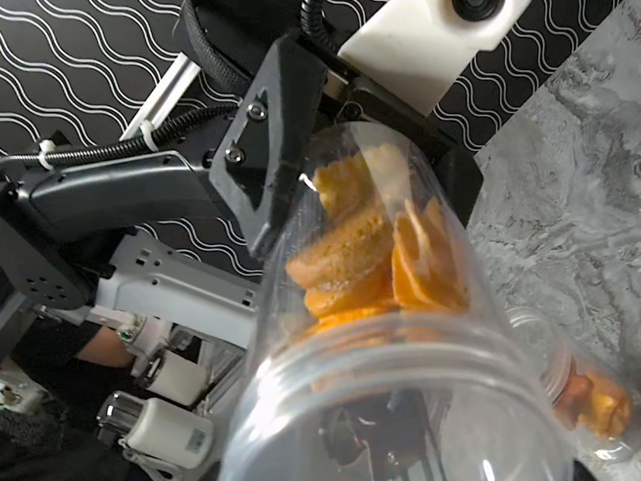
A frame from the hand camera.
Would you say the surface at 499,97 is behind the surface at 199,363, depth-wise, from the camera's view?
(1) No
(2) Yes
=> (1)
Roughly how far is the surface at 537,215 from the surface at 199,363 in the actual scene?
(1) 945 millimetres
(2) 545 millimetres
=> (1)
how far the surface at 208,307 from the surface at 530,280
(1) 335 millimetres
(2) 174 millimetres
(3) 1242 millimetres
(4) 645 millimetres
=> (1)
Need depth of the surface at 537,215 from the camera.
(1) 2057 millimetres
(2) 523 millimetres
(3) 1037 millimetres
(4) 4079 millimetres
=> (2)
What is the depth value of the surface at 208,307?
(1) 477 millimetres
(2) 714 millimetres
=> (1)
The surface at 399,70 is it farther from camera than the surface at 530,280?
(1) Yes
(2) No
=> (2)
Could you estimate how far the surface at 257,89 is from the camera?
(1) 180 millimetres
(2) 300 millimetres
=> (1)
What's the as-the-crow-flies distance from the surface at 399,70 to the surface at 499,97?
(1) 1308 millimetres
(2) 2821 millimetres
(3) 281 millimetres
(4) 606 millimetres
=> (4)
